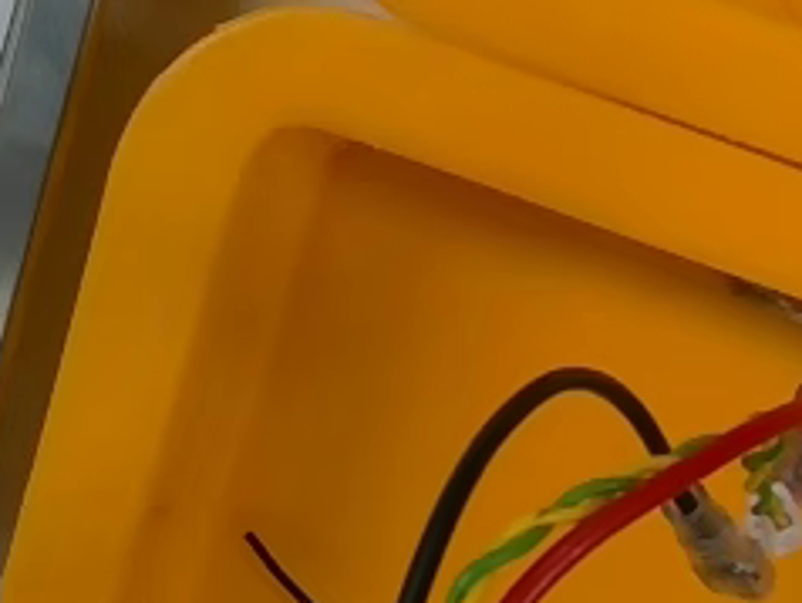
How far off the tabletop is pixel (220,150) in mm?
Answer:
63
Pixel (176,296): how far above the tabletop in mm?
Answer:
64
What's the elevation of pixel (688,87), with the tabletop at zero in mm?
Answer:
61
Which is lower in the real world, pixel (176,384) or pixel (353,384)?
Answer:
pixel (353,384)
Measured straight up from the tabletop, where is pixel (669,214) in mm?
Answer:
62
